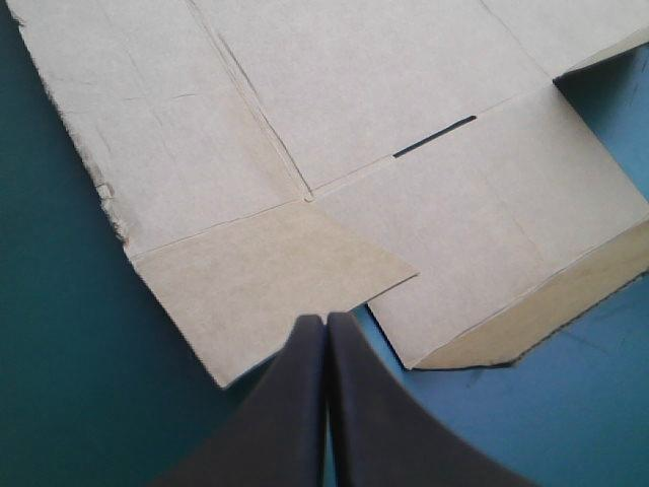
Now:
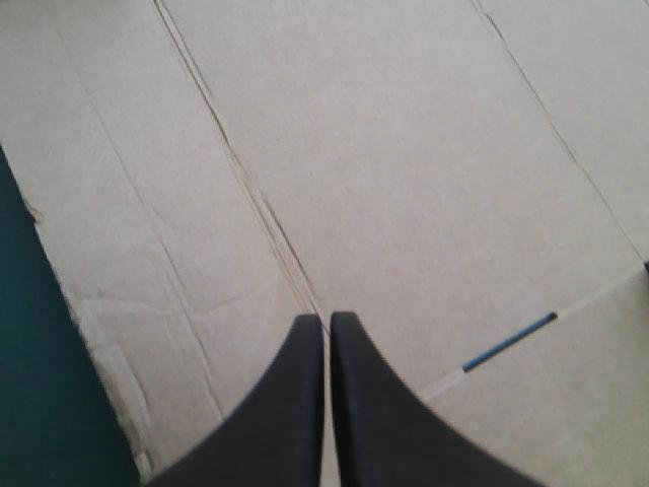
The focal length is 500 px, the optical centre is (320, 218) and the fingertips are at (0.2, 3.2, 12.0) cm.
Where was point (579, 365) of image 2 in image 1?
[498, 153]
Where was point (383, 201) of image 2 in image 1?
[323, 37]
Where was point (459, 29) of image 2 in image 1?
out of view
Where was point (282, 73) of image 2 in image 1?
out of view
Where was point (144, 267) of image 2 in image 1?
[110, 65]
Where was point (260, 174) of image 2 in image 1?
[214, 15]
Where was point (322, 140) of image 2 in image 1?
out of view
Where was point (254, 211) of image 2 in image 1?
[208, 41]
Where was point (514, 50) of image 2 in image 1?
out of view
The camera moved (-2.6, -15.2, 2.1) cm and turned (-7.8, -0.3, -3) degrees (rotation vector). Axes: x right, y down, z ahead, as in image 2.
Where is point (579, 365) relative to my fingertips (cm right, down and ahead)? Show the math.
In image 1: (498, 153)
Lens distortion: small
Without the rotation = (498, 153) rotated by (7.8, 0.3, 3) degrees = (511, 92)
Parallax in y = 92 - 365 = -273 px
Pixels from centre = 92 - 218 = -126 px
Depth = (focal length * move down - pixels from centre * move ahead) / parallax = (500 * (-15.2) - (-126) * 2.1) / (-273) = (-7600 - (-264.6)) / (-273) = -7335.4 / (-273) = 26.9 cm
Right of the camera ≈ 13.7 cm
Down from the camera ≈ 7.8 cm
Offset = (right, down, depth) - fingertips = (13.7, 7.8, 26.9) - (0.2, 3.2, 12.0) = (13.5, 4.6, 14.9) cm
Is that point where the fingertips would close? no
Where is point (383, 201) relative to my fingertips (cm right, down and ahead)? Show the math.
In image 1: (323, 37)
Lens distortion: small
Without the rotation = (323, 37) rotated by (7.8, 0.3, 3) degrees = (338, -44)
Parallax in y = -44 - 201 = -245 px
Pixels from centre = -44 - 218 = -262 px
Depth = (focal length * move down - pixels from centre * move ahead) / parallax = (500 * (-15.2) - (-262) * 2.1) / (-245) = (-7600 - (-550.2)) / (-245) = -7049.8 / (-245) = 28.8 cm
Right of the camera = (x - centre x) * depth / focal length = (383 - 320) * 28.8 / 500 = 3.6 cm
Down from the camera = (y - centre y) * depth / focal length = (201 - 218) * 28.8 / 500 = -1.0 cm
Offset = (right, down, depth) - fingertips = (3.6, -1.0, 28.8) - (0.2, 3.2, 12.0) = (3.4, -4.2, 16.8) cm
Is that point where the fingertips would close? no
